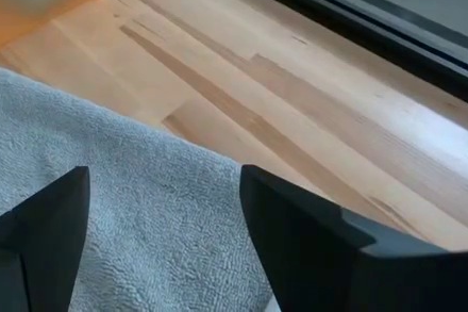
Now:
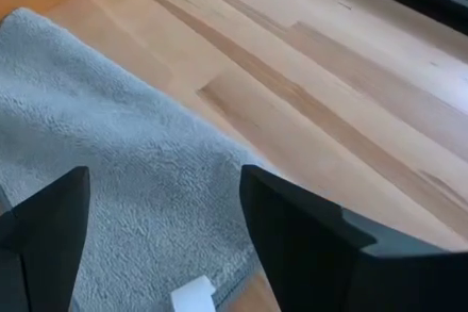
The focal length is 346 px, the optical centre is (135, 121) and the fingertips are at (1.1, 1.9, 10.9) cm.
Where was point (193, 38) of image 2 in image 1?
[159, 69]
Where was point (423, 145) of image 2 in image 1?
[373, 172]
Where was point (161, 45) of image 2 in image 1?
[128, 74]
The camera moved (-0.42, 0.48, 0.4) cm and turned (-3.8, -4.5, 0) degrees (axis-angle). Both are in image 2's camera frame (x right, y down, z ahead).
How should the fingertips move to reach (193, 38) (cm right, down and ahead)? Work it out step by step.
In image 1: (159, 69)
Lens distortion: small
Corrected for the turn = (159, 69) rotated by (3.8, 4.5, 0) degrees = (187, 45)
Disparity in y = 45 - 38 = 7 px, too small to triangulate
Estimated depth ≈ 30.8 cm
Right of the camera = (x - centre x) · depth / focal length = (193 - 135) · 30.8 / 346 = 5.2 cm
Down from the camera = (y - centre y) · depth / focal length = (38 - 121) · 30.8 / 346 = -7.4 cm
From the fingertips = (right, down, depth) - fingertips = (5.2, -7.4, 30.8) - (1.1, 1.9, 10.9) = (4.1, -9.3, 19.9) cm
Is that point where the fingertips would close? no
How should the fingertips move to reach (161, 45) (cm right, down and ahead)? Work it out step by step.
In image 1: (128, 74)
Lens distortion: small
Corrected for the turn = (128, 74) rotated by (3.8, 4.5, 0) degrees = (155, 50)
Disparity in x = 155 - 161 = -6 px, too small to triangulate
Estimated depth ≈ 30.9 cm
Right of the camera = (x - centre x) · depth / focal length = (161 - 135) · 30.9 / 346 = 2.3 cm
Down from the camera = (y - centre y) · depth / focal length = (45 - 121) · 30.9 / 346 = -6.8 cm
From the fingertips = (right, down, depth) - fingertips = (2.3, -6.8, 30.9) - (1.1, 1.9, 10.9) = (1.2, -8.7, 20.0) cm
Is that point where the fingertips would close? no
